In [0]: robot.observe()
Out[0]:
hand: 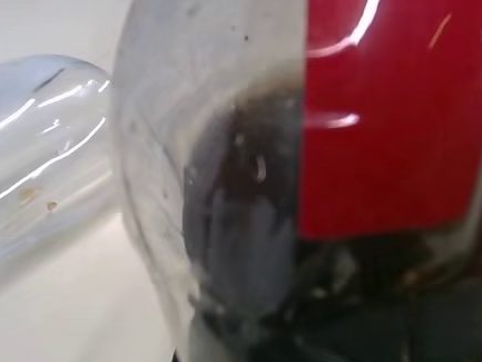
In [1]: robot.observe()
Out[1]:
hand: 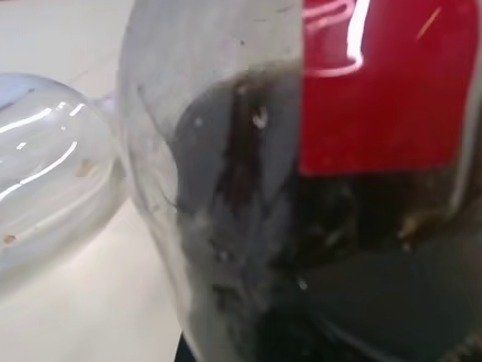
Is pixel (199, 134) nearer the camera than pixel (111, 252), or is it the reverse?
Pixel (199, 134).
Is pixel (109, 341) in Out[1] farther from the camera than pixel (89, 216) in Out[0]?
No.
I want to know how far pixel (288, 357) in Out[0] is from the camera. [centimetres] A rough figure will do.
7 centimeters.
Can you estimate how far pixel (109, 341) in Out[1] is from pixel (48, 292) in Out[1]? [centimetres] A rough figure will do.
4 centimeters.
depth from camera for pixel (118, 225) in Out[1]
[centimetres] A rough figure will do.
21 centimeters.
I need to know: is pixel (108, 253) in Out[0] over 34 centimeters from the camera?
No.
